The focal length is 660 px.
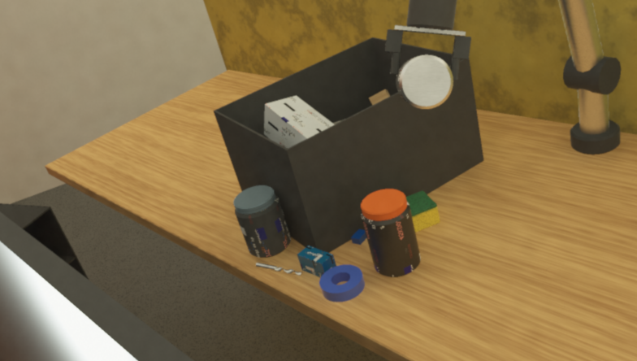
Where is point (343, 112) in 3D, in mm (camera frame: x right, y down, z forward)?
(55, -150, 1470)

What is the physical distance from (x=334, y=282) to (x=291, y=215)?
167 millimetres

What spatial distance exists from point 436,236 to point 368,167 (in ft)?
0.55

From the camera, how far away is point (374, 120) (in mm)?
1144

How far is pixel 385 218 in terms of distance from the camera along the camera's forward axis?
1015mm

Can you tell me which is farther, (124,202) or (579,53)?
(124,202)

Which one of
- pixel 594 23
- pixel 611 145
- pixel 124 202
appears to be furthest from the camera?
pixel 124 202

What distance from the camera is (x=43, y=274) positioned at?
48.8 centimetres

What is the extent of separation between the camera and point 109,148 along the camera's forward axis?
6.207ft

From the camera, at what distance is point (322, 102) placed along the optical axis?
143.4 centimetres

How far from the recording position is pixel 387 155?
118.4 centimetres

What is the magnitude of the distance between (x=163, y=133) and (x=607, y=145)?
1.18m

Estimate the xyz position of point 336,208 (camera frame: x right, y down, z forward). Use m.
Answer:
(0.032, 0.049, 1.159)

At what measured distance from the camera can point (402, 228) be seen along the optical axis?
3.373 ft

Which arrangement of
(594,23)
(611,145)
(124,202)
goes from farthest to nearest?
(124,202) > (611,145) > (594,23)

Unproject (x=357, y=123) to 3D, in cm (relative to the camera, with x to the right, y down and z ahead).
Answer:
(6.7, -9.6, 112.8)

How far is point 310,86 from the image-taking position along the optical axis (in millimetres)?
1405

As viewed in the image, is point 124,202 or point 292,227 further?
point 124,202

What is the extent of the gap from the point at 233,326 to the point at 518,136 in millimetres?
1498

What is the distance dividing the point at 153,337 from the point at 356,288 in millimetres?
683

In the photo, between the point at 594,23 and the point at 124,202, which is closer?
the point at 594,23

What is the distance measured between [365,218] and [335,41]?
842mm

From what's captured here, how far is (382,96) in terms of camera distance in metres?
1.35
